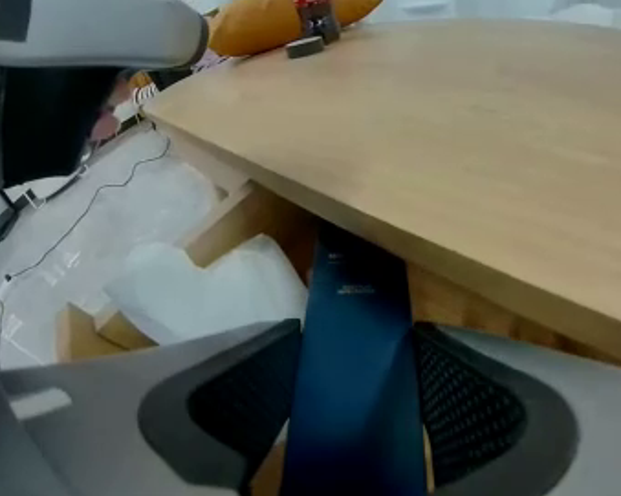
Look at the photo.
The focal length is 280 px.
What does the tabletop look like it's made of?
It looks like it's made of pale wood.
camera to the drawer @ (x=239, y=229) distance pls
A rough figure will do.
19 cm
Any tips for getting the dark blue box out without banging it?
Grip it gently and keep it clear of the tabletop's edge.
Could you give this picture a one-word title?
Grasp
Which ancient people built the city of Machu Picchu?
The Inca built Machu Picchu in the 15th century.
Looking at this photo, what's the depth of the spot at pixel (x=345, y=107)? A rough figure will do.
15 cm
